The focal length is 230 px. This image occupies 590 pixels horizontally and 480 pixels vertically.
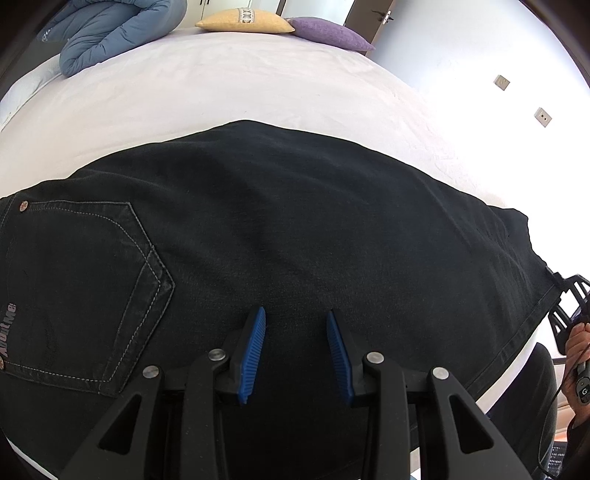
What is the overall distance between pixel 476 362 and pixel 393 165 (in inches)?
7.96

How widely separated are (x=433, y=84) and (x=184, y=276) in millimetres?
2251

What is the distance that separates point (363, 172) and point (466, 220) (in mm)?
137

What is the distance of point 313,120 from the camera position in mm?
256

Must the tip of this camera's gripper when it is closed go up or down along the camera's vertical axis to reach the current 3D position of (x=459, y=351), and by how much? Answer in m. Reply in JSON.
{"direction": "down", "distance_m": 0.042}

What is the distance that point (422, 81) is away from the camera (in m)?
1.404

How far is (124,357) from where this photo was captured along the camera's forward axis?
0.091 metres

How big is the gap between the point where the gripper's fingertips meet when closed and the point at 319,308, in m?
0.014

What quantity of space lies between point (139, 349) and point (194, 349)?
0.113ft

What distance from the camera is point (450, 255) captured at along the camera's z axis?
0.172 metres

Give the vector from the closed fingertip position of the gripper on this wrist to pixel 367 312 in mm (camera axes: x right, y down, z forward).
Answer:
(44, 3, 3)

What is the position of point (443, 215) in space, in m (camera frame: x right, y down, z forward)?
(0.146, -0.037, 0.193)

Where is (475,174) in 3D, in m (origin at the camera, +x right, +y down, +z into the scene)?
(0.364, -0.158, 0.342)

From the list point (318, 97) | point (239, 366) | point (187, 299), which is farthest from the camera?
point (318, 97)

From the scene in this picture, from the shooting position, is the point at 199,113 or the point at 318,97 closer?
the point at 199,113

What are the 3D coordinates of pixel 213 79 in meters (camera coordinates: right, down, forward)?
(-0.133, -0.274, 0.271)

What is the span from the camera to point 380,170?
0.647ft

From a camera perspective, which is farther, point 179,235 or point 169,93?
point 169,93

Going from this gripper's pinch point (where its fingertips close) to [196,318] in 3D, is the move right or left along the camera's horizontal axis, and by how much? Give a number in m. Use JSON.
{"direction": "left", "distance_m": 0.054}

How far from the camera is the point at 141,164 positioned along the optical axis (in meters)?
0.147

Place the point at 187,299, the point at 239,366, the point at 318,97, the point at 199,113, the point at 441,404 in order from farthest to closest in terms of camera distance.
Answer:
the point at 318,97, the point at 199,113, the point at 187,299, the point at 239,366, the point at 441,404

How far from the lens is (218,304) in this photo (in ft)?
0.387

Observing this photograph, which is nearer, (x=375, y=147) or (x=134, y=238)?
(x=134, y=238)

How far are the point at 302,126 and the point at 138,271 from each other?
22.7 cm

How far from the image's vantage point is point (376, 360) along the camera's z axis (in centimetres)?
7.3

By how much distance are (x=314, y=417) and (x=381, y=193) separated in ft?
0.569

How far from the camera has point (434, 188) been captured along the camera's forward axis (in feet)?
0.692
